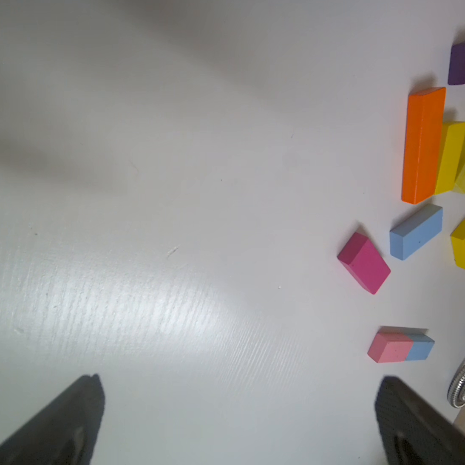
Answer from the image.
- For the next grasp on the blue block located at x=421, y=226, shift left or shift right?
1) left
2) right
- 2
- How far does the hand need to go straight ahead to be even with the pink block located at x=358, y=256?
1) 149 millimetres
2) 57 millimetres
3) 92 millimetres
4) 36 millimetres
- 1
- Left of the end effector or right of it, where's the pink block located at x=358, y=256?
1) left
2) right
- 2
- I'm trying to aim at the orange block located at x=426, y=102 — tell me the sideways and up/down shift.
1) 149 millimetres right / 71 millimetres up
2) 149 millimetres left / 71 millimetres up
3) 149 millimetres left / 71 millimetres down
4) 149 millimetres right / 71 millimetres down
- 1
